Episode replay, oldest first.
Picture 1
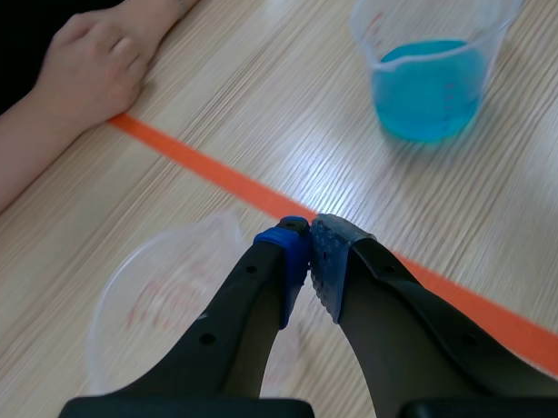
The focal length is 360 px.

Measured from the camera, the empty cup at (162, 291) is 27 cm away.
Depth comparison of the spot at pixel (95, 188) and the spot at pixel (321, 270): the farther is the spot at pixel (95, 188).
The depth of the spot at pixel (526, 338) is 19 cm.
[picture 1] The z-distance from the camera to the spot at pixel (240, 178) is 30 cm.
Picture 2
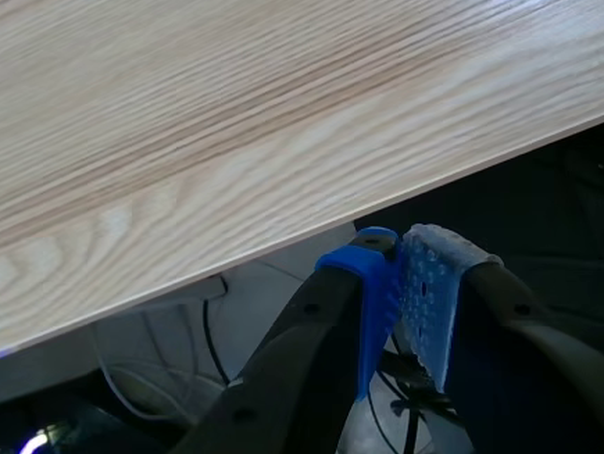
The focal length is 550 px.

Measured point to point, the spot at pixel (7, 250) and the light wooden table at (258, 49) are 12 cm apart.
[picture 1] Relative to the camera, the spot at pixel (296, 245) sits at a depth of 11 cm.
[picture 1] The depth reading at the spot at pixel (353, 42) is 34 cm.
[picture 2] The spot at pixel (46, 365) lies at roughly 96 cm from the camera.
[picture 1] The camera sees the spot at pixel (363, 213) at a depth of 25 cm.
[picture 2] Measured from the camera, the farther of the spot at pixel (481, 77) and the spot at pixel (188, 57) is the spot at pixel (188, 57).
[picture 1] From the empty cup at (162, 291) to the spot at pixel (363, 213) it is 16 cm.
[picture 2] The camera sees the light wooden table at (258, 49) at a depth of 19 cm.
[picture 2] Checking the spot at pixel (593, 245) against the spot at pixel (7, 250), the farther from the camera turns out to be the spot at pixel (593, 245).
